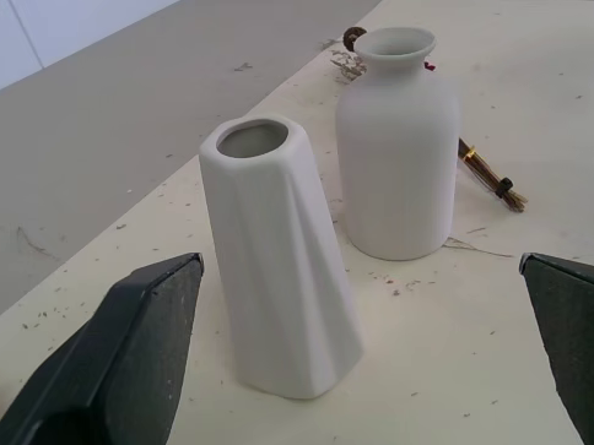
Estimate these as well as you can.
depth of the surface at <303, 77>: 589 millimeters
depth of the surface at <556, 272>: 89 millimeters
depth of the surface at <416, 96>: 267 millimeters
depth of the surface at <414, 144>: 277 millimeters
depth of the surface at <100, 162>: 498 millimeters
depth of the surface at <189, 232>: 396 millimeters
